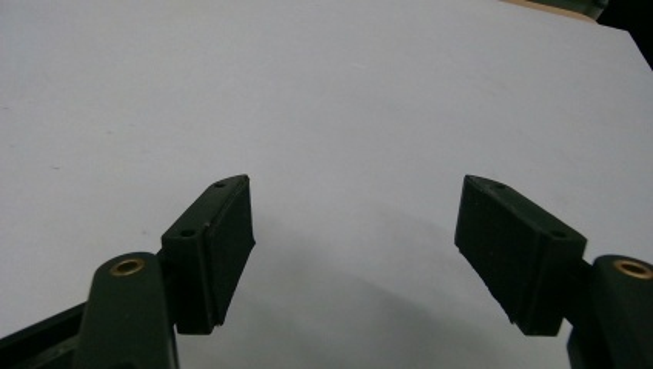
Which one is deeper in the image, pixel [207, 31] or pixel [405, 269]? Pixel [207, 31]
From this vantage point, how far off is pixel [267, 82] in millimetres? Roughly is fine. Around 190 mm
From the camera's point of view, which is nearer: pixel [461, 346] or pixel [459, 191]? Pixel [461, 346]
